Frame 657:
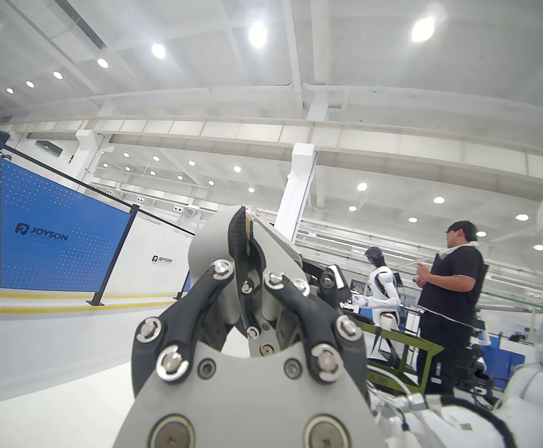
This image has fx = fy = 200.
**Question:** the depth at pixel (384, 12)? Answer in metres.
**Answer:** The estimated depth of pixel (384, 12) from the camera is 2.62 m.

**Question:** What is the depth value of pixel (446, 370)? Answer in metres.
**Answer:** The camera sees pixel (446, 370) at a depth of 1.35 m.

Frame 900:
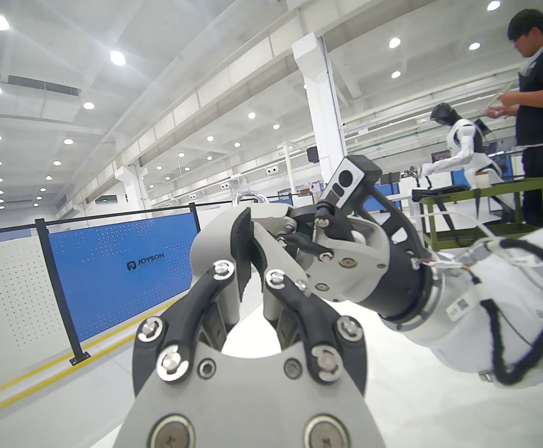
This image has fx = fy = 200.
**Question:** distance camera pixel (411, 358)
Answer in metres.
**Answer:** The estimated depth of pixel (411, 358) from the camera is 0.35 m.

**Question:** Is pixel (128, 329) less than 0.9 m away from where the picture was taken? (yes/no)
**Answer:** no

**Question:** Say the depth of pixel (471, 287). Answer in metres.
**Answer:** As far as I can tell, pixel (471, 287) is 0.13 m from the camera.

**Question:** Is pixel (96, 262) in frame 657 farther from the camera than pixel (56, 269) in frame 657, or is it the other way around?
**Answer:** Comparing pixel (96, 262) in frame 657 with pixel (56, 269) in frame 657, the object at greater depth is pixel (96, 262) in frame 657.

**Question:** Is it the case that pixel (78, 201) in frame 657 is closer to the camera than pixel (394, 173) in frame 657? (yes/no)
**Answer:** yes

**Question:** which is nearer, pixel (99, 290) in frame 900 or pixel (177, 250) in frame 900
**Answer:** Between pixel (99, 290) in frame 900 and pixel (177, 250) in frame 900, the one more in the foreground is pixel (99, 290) in frame 900.

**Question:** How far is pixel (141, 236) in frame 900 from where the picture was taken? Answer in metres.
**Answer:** The camera is separated from pixel (141, 236) in frame 900 by 2.07 m.

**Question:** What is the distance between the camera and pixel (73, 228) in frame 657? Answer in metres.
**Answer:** In camera coordinates, pixel (73, 228) in frame 657 has a depth of 1.73 m.

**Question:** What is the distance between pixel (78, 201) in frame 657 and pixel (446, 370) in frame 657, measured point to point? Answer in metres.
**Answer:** Between pixel (78, 201) in frame 657 and pixel (446, 370) in frame 657, the distance is 3.28 m.

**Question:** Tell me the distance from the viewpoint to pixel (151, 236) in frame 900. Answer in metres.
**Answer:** The depth of pixel (151, 236) in frame 900 is 2.16 m.

